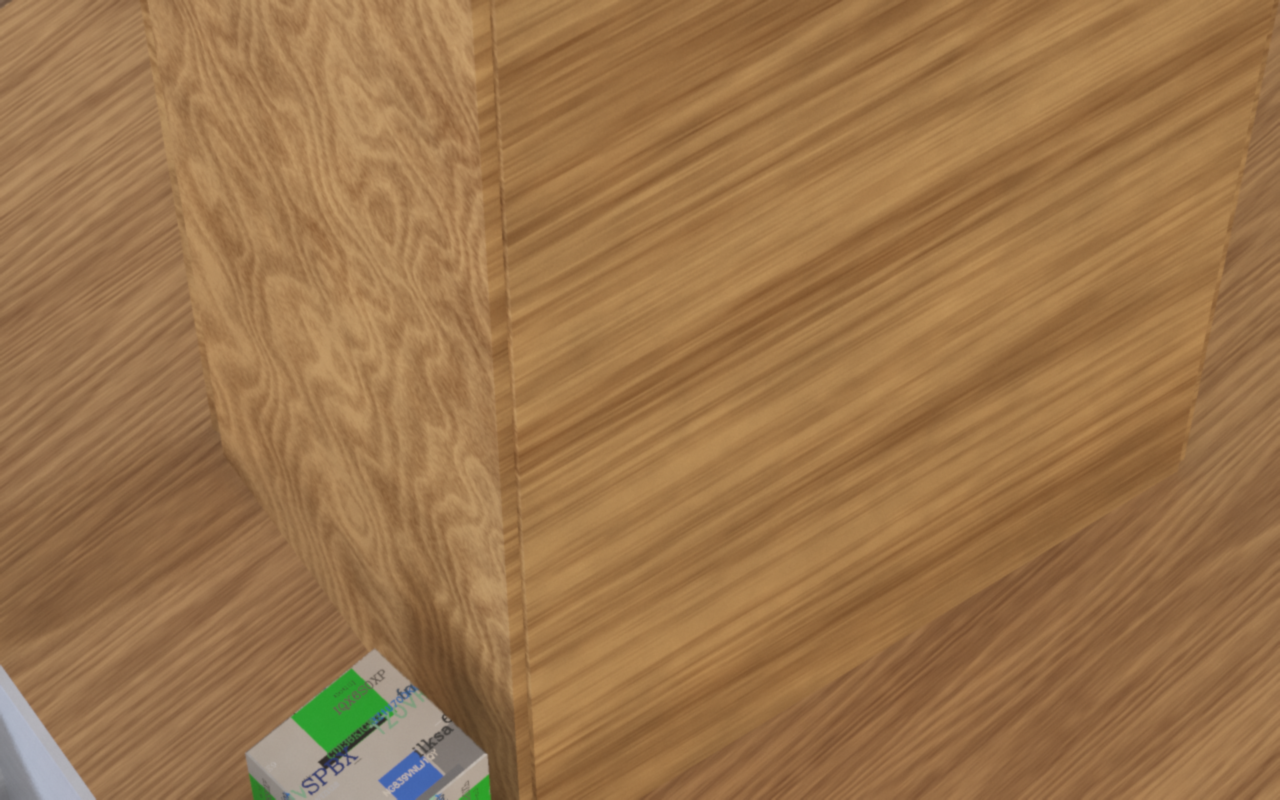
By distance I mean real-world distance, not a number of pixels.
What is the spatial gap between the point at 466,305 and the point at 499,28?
178 millimetres

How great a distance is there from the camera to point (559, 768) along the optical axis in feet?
5.750

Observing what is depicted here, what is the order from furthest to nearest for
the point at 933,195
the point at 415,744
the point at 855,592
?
the point at 855,592, the point at 415,744, the point at 933,195

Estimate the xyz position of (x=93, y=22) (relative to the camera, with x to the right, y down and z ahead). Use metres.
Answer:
(-0.280, -0.193, 2.070)

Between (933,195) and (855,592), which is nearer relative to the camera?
(933,195)

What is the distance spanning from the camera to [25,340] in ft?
6.442

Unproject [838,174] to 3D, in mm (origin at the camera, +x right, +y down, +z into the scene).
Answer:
(74, -84, 1514)

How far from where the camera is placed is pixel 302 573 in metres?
1.892

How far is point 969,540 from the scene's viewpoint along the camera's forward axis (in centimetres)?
183.5

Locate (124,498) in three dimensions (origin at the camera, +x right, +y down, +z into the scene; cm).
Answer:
(-24.4, 4.7, 191.4)

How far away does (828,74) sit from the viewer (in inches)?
57.30

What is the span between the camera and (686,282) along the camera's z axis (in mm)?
1505

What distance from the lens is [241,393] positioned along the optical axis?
1.833 m

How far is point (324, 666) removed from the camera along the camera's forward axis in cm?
186.5

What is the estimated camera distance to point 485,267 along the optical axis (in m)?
1.422

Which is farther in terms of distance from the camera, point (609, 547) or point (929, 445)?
point (929, 445)

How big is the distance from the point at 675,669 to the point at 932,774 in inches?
6.06

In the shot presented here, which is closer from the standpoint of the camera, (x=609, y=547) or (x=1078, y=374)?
(x=609, y=547)

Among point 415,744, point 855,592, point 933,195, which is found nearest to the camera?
point 933,195

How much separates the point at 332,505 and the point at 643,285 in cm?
34.3

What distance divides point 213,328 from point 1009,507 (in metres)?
0.369

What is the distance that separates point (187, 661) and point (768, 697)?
0.885ft

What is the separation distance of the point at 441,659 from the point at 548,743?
65 mm
